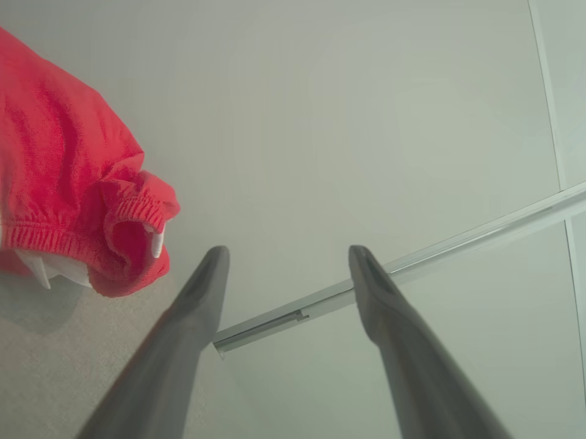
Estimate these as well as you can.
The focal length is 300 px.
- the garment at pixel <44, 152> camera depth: 17.7 centimeters
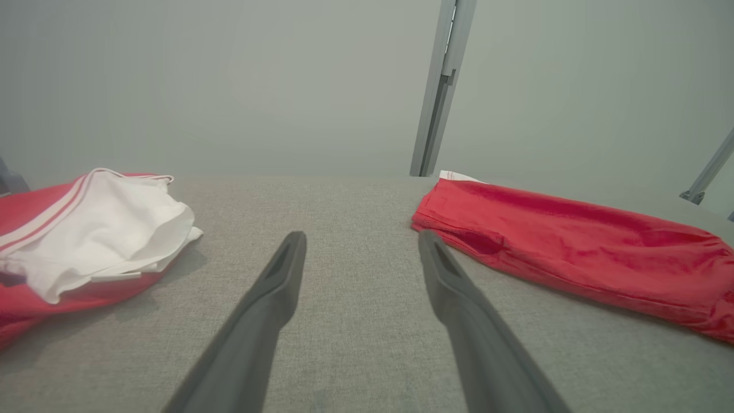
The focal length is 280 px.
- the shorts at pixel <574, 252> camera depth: 25.4 centimeters
